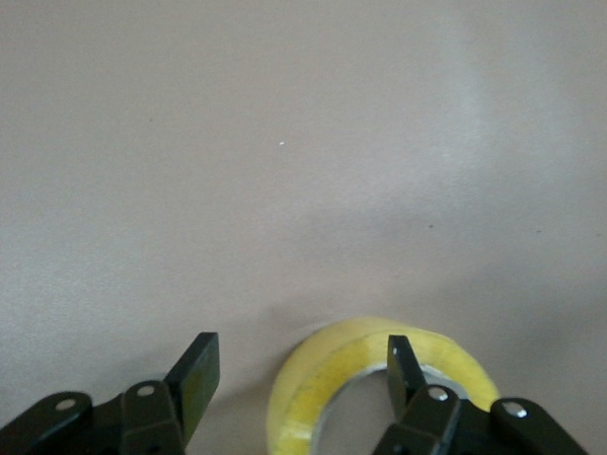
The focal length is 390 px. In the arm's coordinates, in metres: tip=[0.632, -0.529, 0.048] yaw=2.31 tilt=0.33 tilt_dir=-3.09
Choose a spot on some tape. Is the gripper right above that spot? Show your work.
Tape: at (348, 349)
Where the gripper would land: (289, 346)
Error right in the picture ≈ 0.020 m
Error up in the picture ≈ 0.005 m
Picture right, in the arm's axes = (cos(yaw), sin(yaw)) = (cos(2.31), sin(2.31)) = (-0.674, 0.739)
Picture up, in the arm's axes = (-sin(yaw), cos(yaw)) = (-0.739, -0.674)
Move = error right × picture right + error up × picture up = 0.020 × (-0.674, 0.739) + 0.005 × (-0.739, -0.674) = (-0.017, 0.011) m
Target = tip + move = (0.632, -0.529) + (-0.017, 0.011) = (0.615, -0.518) m
Distance to move = √((-0.017)² + 0.011²) = 0.02025 m
Lined up (within 0.02 m)? 0.02025 ≥ 0.02, so no
